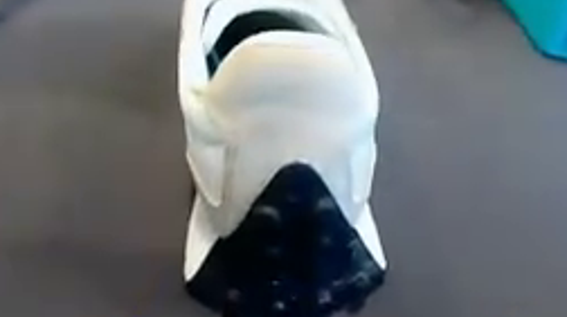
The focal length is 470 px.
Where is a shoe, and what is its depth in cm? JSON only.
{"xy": [268, 120], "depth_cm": 15.0}
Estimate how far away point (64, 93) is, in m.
0.322
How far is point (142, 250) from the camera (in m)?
0.226
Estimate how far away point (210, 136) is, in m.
0.159
